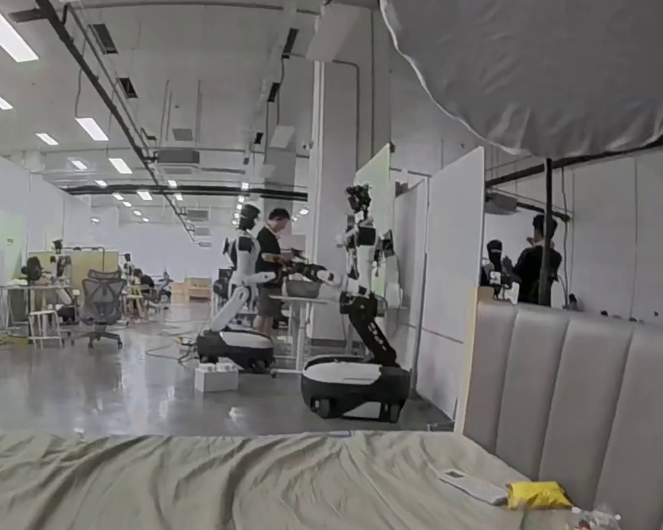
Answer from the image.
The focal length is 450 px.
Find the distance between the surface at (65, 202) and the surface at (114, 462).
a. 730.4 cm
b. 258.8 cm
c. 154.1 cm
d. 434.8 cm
a
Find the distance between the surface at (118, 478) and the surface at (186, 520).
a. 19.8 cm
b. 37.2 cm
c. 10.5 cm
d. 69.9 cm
a
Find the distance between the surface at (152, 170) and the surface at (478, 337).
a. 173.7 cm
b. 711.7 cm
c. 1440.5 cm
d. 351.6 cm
b
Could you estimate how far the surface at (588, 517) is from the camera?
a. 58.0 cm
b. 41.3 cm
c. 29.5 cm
a
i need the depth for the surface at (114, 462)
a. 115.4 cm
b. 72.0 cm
b
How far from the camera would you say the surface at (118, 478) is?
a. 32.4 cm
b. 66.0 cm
b
